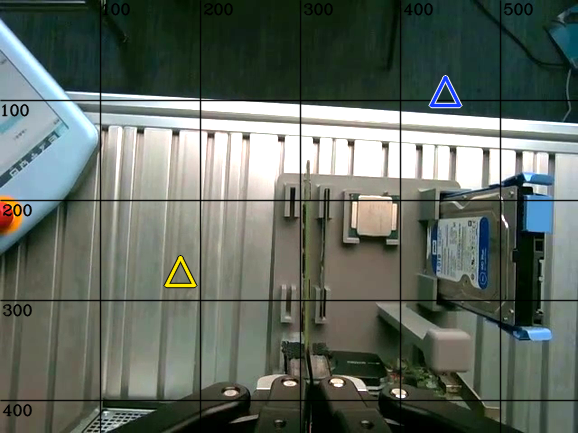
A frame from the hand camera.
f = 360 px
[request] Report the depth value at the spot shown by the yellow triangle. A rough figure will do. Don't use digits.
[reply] Thirty-nine centimetres
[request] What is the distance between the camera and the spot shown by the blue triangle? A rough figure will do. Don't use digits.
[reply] One hundred thirty-one centimetres
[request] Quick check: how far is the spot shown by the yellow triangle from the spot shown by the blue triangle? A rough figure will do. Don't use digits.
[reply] One hundred twenty-seven centimetres
